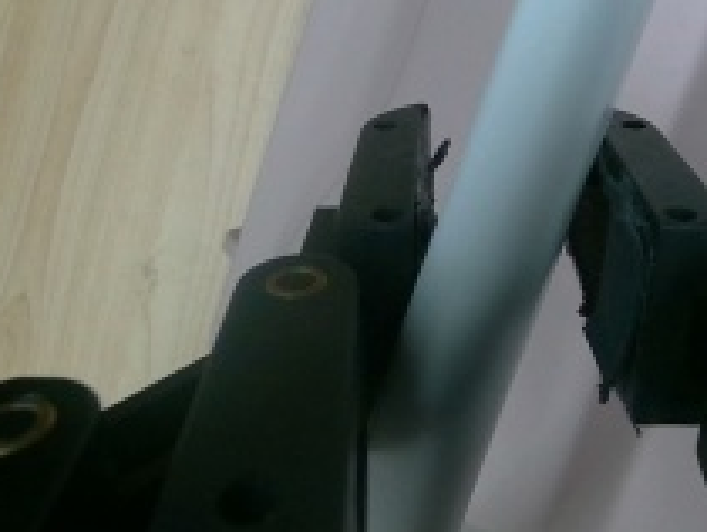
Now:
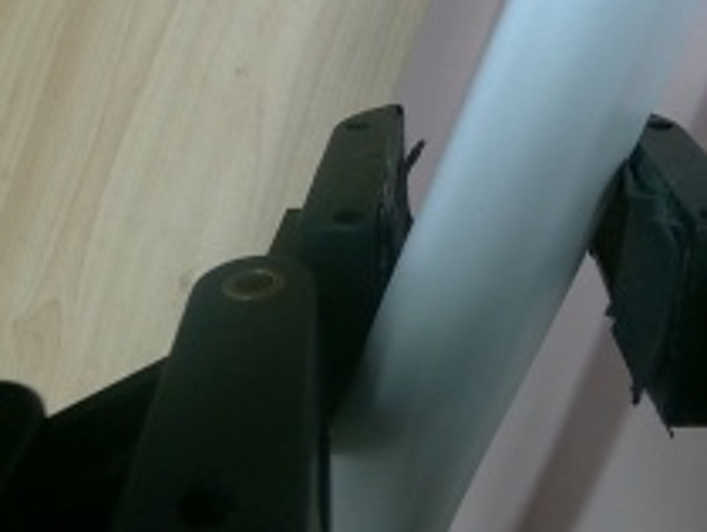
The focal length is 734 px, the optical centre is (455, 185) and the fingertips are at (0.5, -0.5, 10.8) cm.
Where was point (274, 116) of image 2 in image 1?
[223, 95]
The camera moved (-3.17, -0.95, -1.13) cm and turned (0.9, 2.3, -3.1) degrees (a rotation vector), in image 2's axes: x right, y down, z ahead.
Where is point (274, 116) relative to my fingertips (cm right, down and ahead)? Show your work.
Match in image 1: (223, 95)
Lens distortion: small
Without the rotation = (223, 95) rotated by (-0.9, -2.3, 3.1) degrees = (196, 92)
Disparity in x = 196 − 274 = -78 px
Pixels from centre = 196 − 455 = -259 px
Depth = (focal length × move right − pixels from centre × move ahead) ÷ disparity = (734 × (-3.17) − (-259) × (-1.13)) ÷ (-78) = (-2326.78 − 292.67) ÷ (-78) = -2619.45 ÷ (-78) = 33.6 cm
Right of the camera = (x − centre x) × depth ÷ focal length = (274 − 455) × 33.6 ÷ 734 = -8.3 cm
Down from the camera = (y − centre y) × depth ÷ focal length = (116 − 185) × 33.6 ÷ 734 = -3.2 cm
Offset = (right, down, depth) − fingertips = (-8.3, -3.2, 33.6) − (0.5, -0.5, 10.8) = (-8.8, -2.7, 22.8) cm
Between the fingers? no
